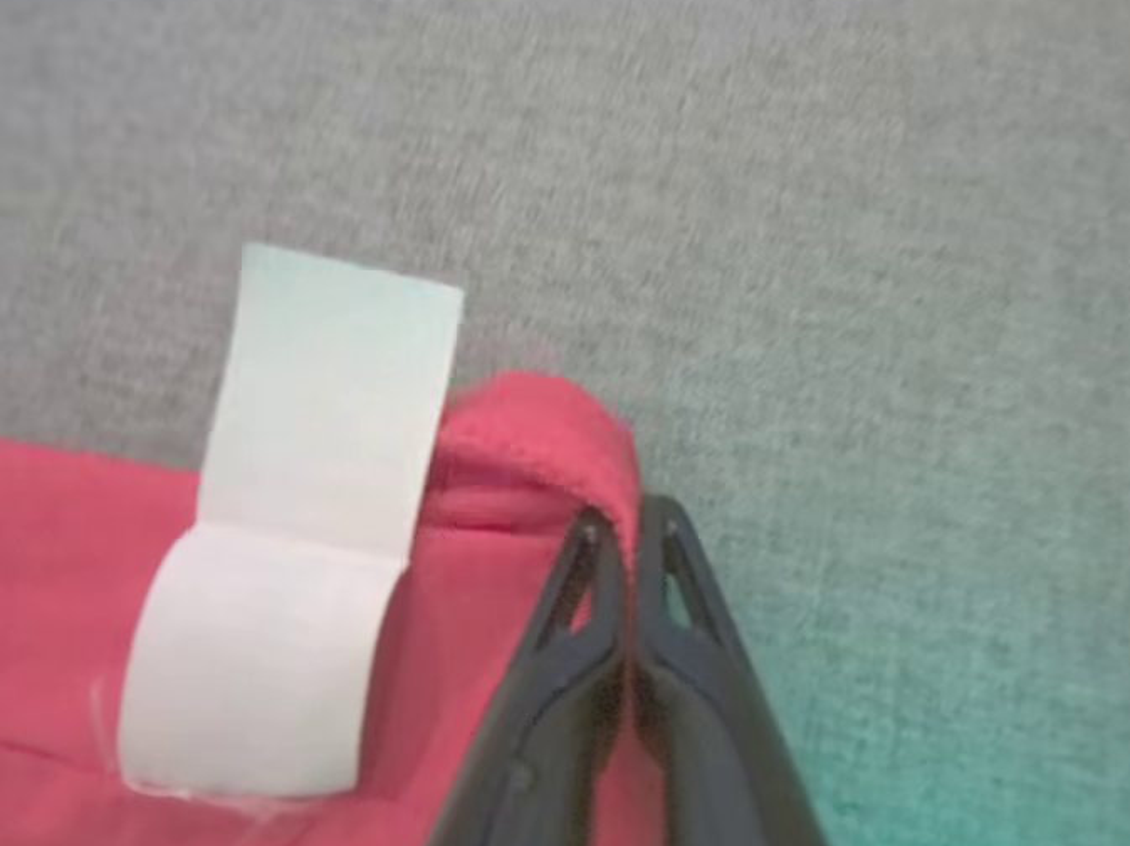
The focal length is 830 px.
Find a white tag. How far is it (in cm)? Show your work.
Pixel: (301, 527)
Edge pixels: (224, 795), (351, 264)
Span in the image = √((351 − 224)² + (795 − 264)²) = 546 px
Real span ≈ 6.3 cm
Distance = focal length × real span / span in the image = 830 × 6.3 / 546 = 9.6 cm
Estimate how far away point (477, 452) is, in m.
0.10
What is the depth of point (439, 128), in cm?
13.3
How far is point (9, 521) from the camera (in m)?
0.11
